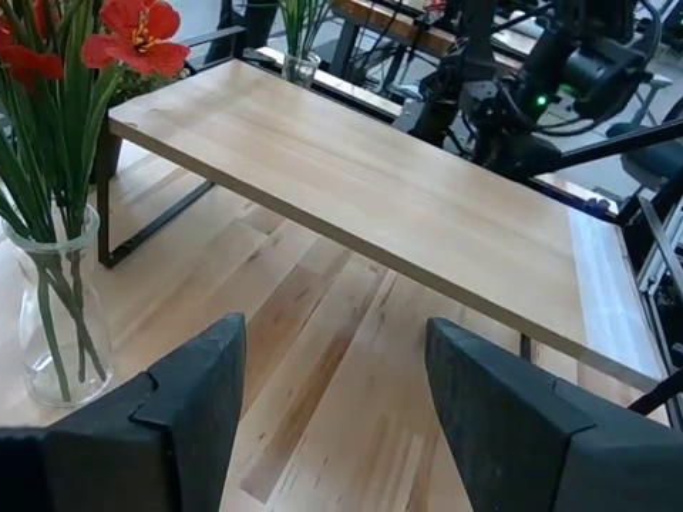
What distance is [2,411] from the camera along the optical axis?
11.03 inches

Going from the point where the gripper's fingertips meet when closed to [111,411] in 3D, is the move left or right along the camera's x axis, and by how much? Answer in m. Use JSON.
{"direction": "left", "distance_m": 0.031}

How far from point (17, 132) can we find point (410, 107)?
745 millimetres

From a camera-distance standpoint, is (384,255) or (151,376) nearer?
(151,376)

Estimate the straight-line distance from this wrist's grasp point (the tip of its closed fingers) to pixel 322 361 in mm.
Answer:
299

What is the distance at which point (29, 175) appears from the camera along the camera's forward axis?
0.674 feet

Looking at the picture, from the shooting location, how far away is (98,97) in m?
0.200

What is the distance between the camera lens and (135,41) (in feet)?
0.521

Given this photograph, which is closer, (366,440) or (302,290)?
(366,440)

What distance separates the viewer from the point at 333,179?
0.347 metres

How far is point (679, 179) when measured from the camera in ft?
2.291

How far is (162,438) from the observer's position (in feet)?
0.184

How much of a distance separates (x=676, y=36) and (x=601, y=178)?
1411 millimetres

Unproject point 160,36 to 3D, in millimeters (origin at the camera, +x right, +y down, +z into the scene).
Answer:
(-67, -81, 164)

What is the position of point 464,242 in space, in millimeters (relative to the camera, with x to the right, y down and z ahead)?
(87, -10, 339)

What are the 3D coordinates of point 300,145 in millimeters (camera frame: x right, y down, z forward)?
(-33, -89, 372)

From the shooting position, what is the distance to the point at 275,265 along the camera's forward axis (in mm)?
473

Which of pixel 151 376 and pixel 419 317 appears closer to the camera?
pixel 151 376

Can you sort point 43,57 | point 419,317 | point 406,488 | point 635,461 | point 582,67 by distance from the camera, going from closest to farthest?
point 635,461, point 43,57, point 406,488, point 419,317, point 582,67

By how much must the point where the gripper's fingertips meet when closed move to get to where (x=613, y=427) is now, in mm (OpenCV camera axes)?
(35, 2, -47)

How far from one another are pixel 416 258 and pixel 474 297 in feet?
0.143

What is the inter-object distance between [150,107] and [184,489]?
333mm

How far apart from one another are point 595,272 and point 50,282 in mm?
372

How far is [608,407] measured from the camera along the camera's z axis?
2.71 inches

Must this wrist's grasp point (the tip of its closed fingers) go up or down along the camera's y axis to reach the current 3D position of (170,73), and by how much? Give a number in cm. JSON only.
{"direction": "up", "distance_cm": 8.8}

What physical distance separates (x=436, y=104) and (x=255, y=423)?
23.43 inches

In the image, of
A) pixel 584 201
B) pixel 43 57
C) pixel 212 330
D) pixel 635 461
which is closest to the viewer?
pixel 635 461
